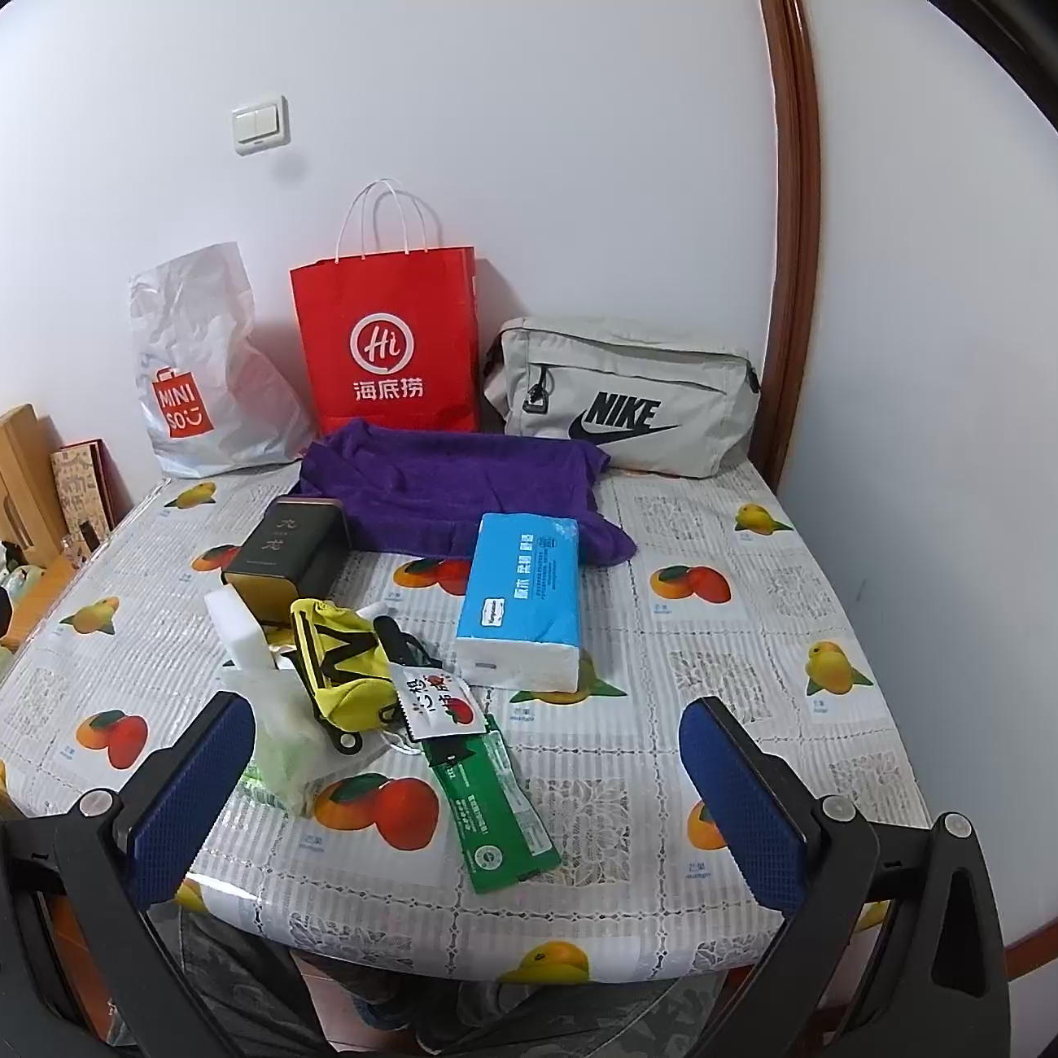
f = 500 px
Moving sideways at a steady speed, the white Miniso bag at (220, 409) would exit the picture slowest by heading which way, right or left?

right

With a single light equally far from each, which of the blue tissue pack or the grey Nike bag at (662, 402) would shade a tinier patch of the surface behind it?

the blue tissue pack

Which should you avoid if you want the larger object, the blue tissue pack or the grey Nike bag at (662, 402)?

the blue tissue pack

